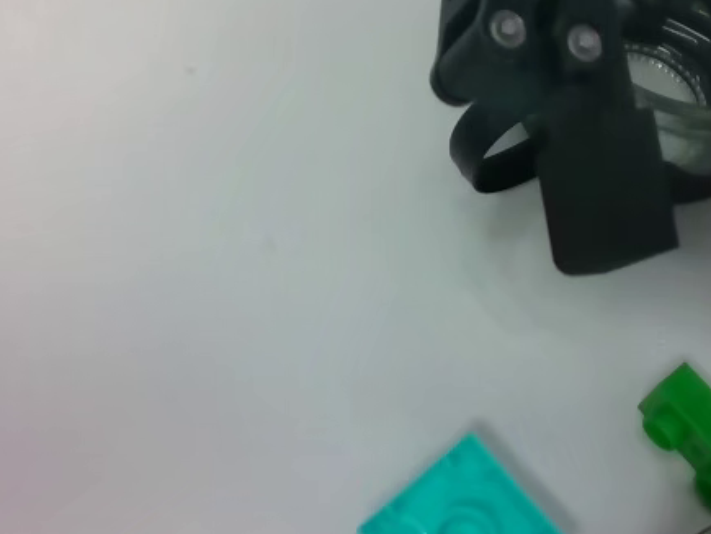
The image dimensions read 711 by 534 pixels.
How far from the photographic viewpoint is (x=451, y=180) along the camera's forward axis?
0.25 m

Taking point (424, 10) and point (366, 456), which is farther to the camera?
point (424, 10)

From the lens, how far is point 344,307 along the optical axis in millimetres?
230

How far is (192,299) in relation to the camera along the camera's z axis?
0.750ft

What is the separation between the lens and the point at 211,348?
0.734 ft

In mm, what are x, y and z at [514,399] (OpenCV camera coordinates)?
(36, 30, 221)

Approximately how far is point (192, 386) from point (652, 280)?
0.11m

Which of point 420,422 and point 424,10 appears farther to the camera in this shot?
point 424,10

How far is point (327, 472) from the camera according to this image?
21.2cm

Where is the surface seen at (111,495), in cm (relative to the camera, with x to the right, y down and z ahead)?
(-5.0, 4.7, 20.8)

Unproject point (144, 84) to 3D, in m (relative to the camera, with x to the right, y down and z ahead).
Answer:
(-0.053, -0.047, 0.255)

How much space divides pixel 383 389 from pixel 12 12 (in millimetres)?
139

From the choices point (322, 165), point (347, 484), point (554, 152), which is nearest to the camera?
point (554, 152)

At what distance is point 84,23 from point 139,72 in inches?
0.84

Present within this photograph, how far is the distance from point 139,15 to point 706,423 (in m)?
0.17

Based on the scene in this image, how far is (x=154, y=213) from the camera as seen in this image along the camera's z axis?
0.782 ft

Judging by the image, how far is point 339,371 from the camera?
0.22 m

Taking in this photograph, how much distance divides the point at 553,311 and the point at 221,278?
0.08 m

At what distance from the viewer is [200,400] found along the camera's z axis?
218 mm

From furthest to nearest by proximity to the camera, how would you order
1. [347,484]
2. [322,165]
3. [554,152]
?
[322,165]
[347,484]
[554,152]

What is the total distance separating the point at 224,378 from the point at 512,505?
6.8cm

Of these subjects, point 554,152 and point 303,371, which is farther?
point 303,371

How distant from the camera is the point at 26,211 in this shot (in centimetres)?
23.7
